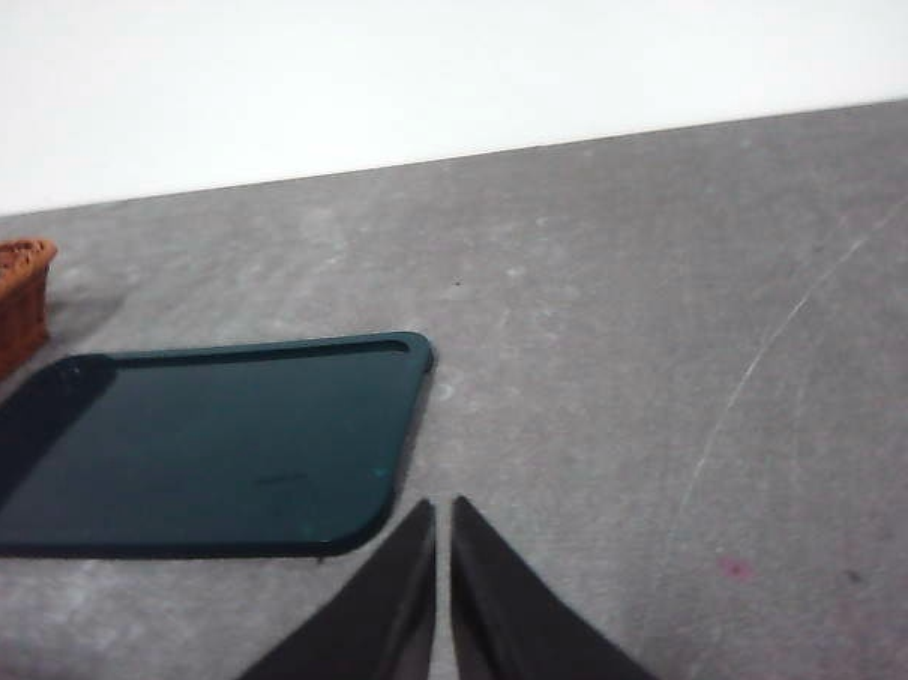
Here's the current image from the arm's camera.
### Which direction and how far sideways to align the fingertips with the flat dark tray @ (203,452)?
(A) 12.2 cm to the left
(B) 12.2 cm to the right
(A)

### How far away does the flat dark tray @ (203,452) sit from the point where this was shot?
(A) 51.6 cm
(B) 35.0 cm
(C) 23.7 cm
(D) 16.1 cm
(B)

